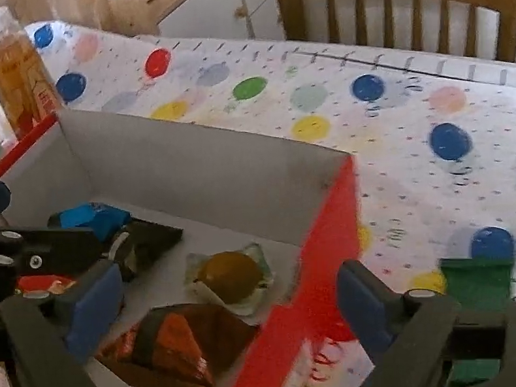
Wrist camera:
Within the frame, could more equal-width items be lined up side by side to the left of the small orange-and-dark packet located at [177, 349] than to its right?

no

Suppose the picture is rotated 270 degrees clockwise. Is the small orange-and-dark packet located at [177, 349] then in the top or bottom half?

bottom

